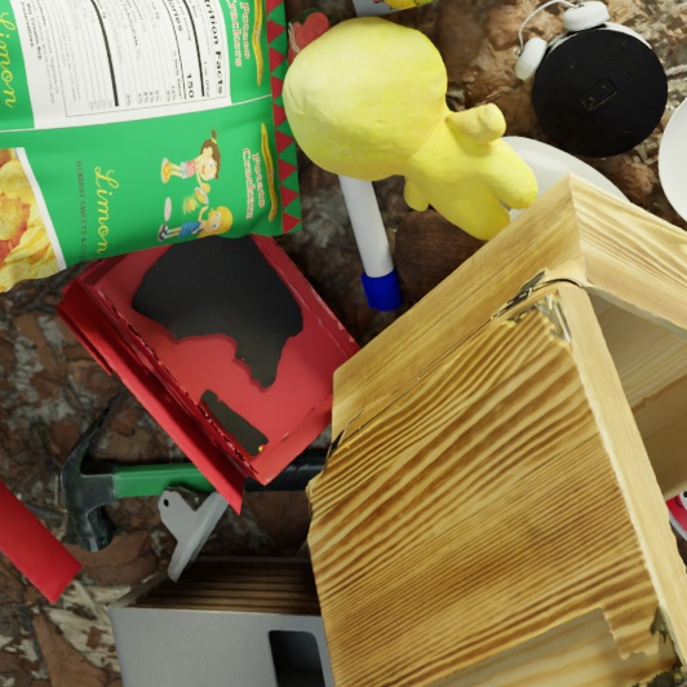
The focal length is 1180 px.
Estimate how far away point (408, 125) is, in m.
0.775
